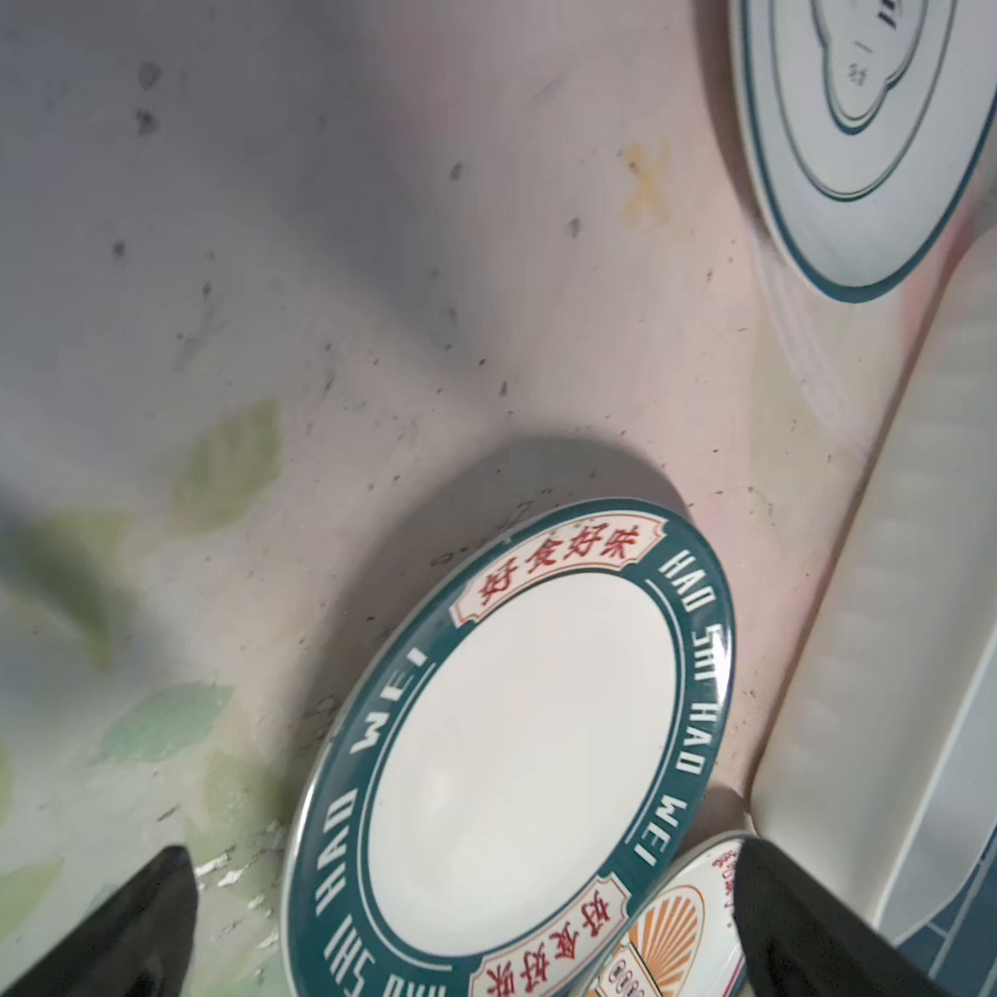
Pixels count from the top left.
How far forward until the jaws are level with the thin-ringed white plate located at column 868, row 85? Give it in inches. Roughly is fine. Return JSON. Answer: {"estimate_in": 7}
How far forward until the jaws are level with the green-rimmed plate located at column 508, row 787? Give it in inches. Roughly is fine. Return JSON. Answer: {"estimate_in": 3}
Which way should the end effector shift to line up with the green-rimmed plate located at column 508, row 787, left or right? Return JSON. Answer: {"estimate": "right"}
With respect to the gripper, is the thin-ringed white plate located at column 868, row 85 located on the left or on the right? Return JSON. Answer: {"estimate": "right"}
